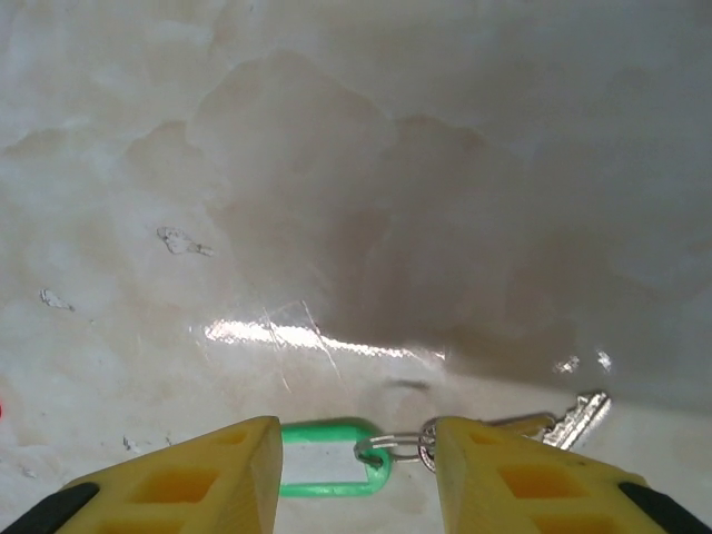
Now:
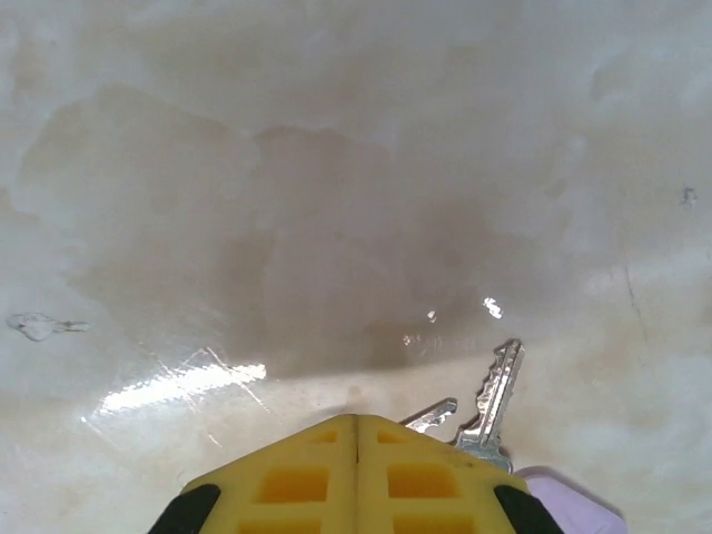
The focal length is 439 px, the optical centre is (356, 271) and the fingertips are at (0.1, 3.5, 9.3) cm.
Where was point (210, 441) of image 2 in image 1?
[283, 384]
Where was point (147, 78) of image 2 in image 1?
[317, 49]
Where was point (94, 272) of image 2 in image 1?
[229, 208]
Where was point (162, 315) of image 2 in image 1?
[273, 261]
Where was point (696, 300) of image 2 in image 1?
out of view
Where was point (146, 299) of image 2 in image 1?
[264, 244]
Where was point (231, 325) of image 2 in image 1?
[329, 288]
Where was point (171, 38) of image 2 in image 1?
[347, 18]
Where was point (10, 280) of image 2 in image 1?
[168, 199]
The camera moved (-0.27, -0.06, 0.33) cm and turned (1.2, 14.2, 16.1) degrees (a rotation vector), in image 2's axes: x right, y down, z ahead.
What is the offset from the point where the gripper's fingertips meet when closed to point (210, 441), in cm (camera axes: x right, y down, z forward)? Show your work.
Match in image 1: (283, 384)
Lens distortion: small
Without the rotation = (283, 384) rotated by (-1.2, -14.2, -16.1) degrees = (204, 435)
Parallax in x = 204 - 210 = -6 px, too small to triangulate
Estimated depth: about 11.2 cm
Right of the camera = (x - centre x) * depth / focal length = (210 - 356) * 11.2 / 439 = -3.7 cm
Down from the camera = (y - centre y) * depth / focal length = (441 - 271) * 11.2 / 439 = 4.3 cm
From the fingertips = (right, down, depth) - fingertips = (-3.7, 4.3, 11.2) - (0.1, 3.5, 9.3) = (-3.8, 0.8, 1.9) cm
Between the fingers? maybe
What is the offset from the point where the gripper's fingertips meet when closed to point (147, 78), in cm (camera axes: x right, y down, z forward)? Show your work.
Match in image 1: (317, 49)
Lens distortion: small
Without the rotation = (317, 49) rotated by (-1.2, -14.2, -16.1) degrees = (140, 81)
Parallax in x = 140 - 147 = -7 px, too small to triangulate
Estimated depth: about 8.4 cm
Right of the camera = (x - centre x) * depth / focal length = (147 - 356) * 8.4 / 439 = -4.0 cm
Down from the camera = (y - centre y) * depth / focal length = (78 - 271) * 8.4 / 439 = -3.7 cm
From the fingertips = (right, down, depth) - fingertips = (-4.0, -3.7, 8.4) - (0.1, 3.5, 9.3) = (-4.1, -7.2, -0.9) cm
Between the fingers? no
